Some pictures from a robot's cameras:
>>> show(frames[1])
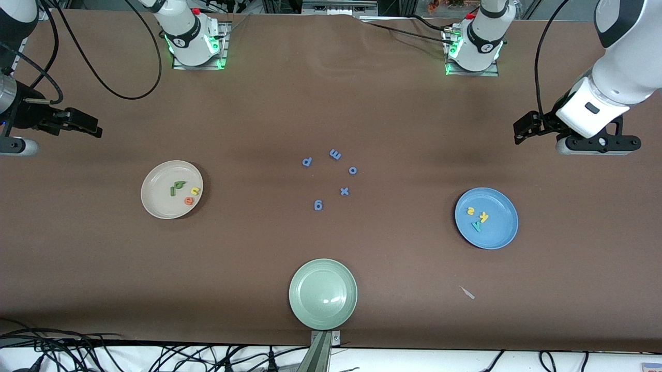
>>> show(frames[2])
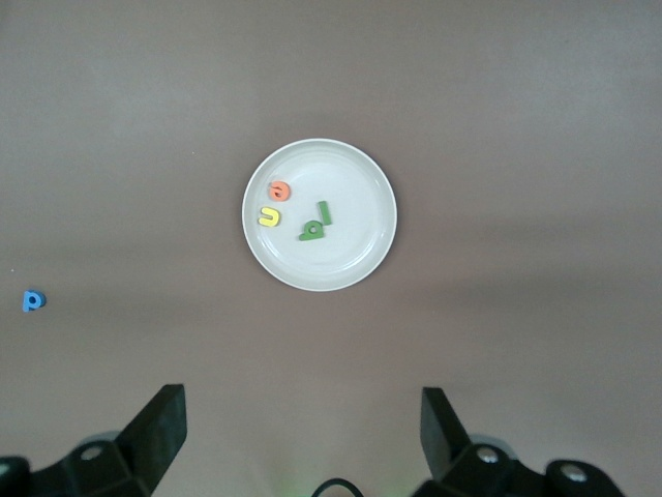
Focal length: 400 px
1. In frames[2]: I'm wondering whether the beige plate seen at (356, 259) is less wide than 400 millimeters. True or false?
true
